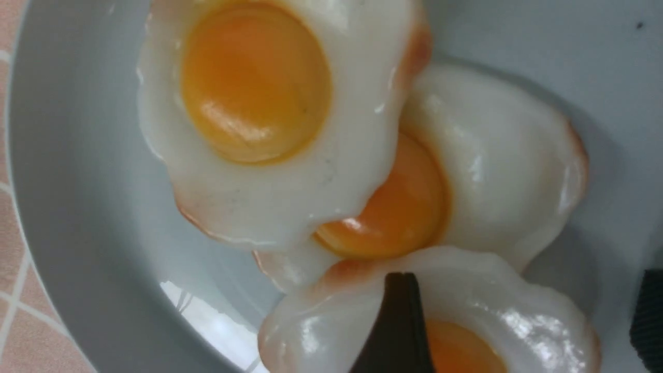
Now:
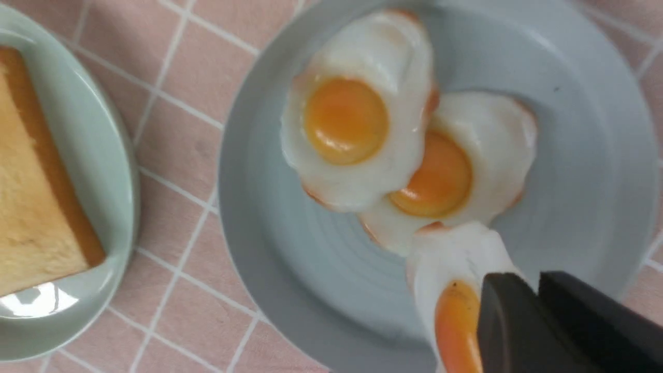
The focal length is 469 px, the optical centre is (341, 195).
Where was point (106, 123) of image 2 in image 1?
out of view
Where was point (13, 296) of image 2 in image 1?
out of view
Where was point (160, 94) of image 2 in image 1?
out of view
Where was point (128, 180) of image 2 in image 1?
out of view
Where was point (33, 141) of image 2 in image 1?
out of view
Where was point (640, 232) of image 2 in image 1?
out of view
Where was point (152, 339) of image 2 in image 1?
out of view
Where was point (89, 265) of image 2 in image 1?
out of view
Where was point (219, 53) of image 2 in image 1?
out of view
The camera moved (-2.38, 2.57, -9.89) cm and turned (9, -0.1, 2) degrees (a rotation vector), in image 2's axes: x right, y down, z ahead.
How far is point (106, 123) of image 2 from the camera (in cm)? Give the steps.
Match in image 1: out of view, so can't triangulate
Depth by eye ~ 23.2 cm
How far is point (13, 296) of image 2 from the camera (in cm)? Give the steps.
Match in image 1: out of view, so can't triangulate
Depth by eye ~ 26.5 cm
